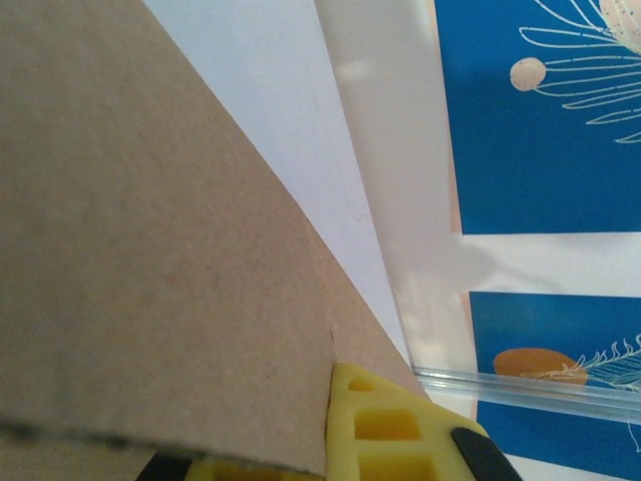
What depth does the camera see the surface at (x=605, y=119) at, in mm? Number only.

432

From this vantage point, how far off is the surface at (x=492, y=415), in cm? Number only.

78.0

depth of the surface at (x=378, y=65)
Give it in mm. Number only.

473

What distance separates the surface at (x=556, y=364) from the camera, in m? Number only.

0.719

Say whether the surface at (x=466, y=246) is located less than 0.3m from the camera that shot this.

no

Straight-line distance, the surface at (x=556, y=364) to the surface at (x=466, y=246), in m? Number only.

0.322

